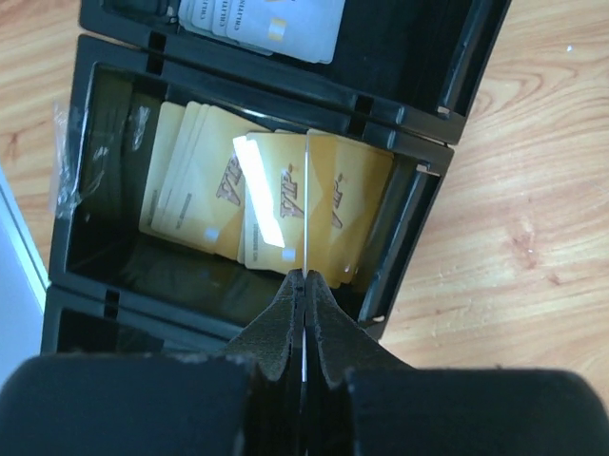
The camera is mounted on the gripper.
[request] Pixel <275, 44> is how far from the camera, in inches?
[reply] 9.1 in
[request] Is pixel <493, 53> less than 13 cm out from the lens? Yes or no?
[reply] no
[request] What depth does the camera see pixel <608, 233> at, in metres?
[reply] 0.251 m
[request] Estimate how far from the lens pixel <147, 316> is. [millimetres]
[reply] 204 mm
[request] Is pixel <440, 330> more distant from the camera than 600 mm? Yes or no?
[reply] no
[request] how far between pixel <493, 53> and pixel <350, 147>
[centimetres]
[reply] 9.6 cm
